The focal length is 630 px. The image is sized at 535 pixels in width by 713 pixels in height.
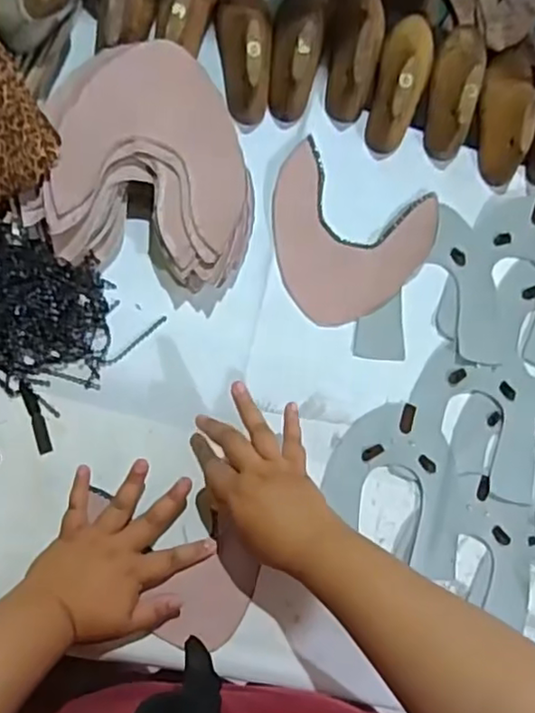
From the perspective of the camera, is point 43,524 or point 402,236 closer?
point 43,524

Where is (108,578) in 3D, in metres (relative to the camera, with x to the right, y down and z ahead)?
(-0.134, 0.188, 0.490)

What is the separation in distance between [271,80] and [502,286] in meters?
0.309

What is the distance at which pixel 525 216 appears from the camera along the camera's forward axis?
0.737 meters

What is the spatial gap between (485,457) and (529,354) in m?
0.120

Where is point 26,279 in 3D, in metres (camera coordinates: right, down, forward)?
(-0.212, -0.058, 0.567)

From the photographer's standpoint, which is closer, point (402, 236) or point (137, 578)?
point (137, 578)

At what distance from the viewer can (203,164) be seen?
0.620 m

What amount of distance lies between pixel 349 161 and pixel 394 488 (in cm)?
33.2

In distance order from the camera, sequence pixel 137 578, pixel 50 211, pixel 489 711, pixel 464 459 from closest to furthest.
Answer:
pixel 489 711
pixel 137 578
pixel 50 211
pixel 464 459

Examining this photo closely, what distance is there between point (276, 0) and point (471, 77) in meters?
0.209

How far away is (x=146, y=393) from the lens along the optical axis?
59.4 cm

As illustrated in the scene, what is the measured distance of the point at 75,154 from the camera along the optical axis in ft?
1.951

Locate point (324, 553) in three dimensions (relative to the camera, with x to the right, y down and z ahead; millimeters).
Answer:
(45, 158, 475)

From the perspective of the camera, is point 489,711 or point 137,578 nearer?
point 489,711

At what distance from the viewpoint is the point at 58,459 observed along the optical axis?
55.0 centimetres

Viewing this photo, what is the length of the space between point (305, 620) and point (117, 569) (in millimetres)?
187

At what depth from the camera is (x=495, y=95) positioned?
741mm

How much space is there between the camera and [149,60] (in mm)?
628

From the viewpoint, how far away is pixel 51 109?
1.968ft

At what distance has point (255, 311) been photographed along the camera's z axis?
64.4 centimetres

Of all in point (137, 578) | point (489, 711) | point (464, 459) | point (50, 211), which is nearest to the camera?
point (489, 711)

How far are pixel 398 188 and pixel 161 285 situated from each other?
0.860 ft
